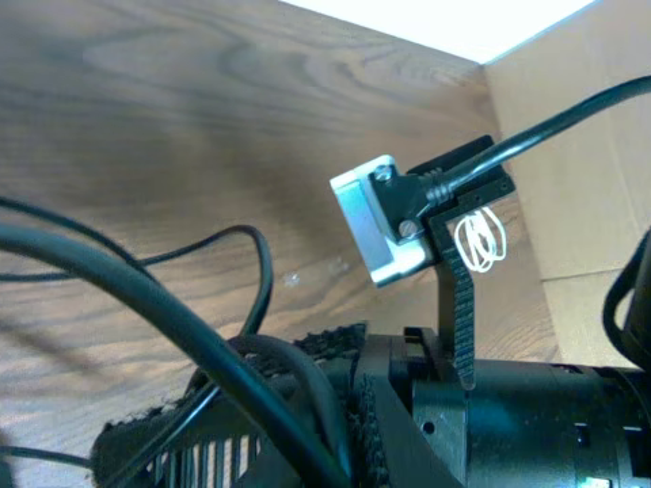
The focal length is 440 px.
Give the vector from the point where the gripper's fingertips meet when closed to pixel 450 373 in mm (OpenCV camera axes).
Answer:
(32, 3, 28)

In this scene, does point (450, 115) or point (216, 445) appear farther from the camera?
point (450, 115)

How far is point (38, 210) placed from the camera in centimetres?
30.0

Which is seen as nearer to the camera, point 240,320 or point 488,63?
point 240,320

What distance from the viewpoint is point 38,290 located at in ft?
0.954

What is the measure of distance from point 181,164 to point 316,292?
17.3 centimetres

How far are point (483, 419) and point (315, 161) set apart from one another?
1.258ft

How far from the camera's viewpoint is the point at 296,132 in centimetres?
46.6

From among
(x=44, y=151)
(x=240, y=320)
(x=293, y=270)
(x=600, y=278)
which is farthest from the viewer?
(x=600, y=278)

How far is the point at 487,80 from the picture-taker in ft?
2.621

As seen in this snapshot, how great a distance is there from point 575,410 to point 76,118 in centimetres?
35.4

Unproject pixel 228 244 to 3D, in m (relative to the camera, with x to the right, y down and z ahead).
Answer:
(-0.083, 0.001, 0.386)

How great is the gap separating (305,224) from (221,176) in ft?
0.320

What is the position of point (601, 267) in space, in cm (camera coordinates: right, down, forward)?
(45.2, 3.9, 69.6)

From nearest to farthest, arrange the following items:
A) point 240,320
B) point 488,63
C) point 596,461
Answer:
point 596,461 < point 240,320 < point 488,63

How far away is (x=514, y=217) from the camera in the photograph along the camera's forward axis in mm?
758

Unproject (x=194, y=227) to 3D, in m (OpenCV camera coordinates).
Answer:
(-0.108, -0.014, 0.370)

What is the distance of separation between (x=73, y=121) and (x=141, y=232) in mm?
92

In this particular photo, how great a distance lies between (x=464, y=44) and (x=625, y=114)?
0.885ft

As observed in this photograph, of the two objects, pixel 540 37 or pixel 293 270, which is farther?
pixel 540 37

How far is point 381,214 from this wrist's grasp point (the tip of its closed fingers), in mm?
63

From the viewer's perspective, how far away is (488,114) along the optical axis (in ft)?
2.539

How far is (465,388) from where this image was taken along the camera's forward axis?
0.414 feet

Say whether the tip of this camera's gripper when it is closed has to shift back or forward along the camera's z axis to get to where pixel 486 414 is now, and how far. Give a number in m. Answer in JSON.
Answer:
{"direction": "forward", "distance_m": 0.026}

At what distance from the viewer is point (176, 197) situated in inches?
14.35

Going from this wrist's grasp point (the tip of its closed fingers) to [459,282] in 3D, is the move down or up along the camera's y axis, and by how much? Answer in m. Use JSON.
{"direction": "up", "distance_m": 0.022}

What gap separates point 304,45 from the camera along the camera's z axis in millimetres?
501
